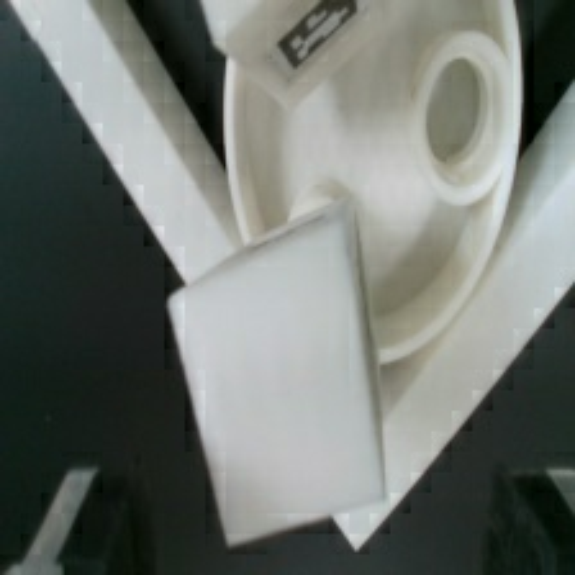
Which is at a greater distance from the camera, point 386,401 or point 240,342? Answer in a sentence.
Point 386,401 is the farther one.
Compared with point 150,473, is point 168,32 closer to the camera? Answer yes or no.
yes
Which one is less deep in the scene, point 70,165 or point 422,34? Answer in a sentence.
Point 422,34 is closest.
How far off is point 204,247 from whoever took this picture (centimeters)? Tell me briefly.
Roughly 15.7 cm from the viewpoint.
Length of the straight line joining point 70,165 and point 168,32 (centimeters)? Tell me briefly.
Straight line: 6.1 cm.
